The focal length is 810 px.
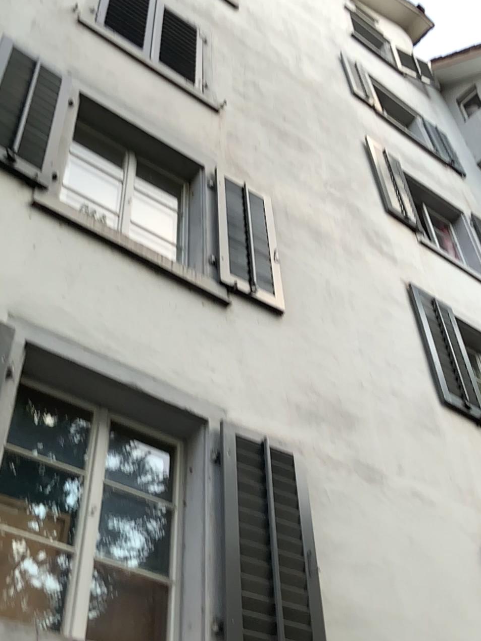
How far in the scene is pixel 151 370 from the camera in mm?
4400

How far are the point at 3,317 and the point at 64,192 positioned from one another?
4.05 ft

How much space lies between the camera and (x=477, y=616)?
487cm

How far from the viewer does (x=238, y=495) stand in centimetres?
417

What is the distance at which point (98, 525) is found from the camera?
3.80 meters

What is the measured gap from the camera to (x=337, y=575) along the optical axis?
431 centimetres

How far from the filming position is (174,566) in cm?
387

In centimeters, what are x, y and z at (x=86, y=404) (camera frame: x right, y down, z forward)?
(-80, 43, 422)

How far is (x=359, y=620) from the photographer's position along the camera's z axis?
421cm

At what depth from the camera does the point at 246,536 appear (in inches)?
159

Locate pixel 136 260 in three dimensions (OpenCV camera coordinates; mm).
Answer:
(-643, -371, 4995)

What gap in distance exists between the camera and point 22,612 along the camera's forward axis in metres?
3.44

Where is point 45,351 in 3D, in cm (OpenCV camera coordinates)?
(-97, 15, 403)
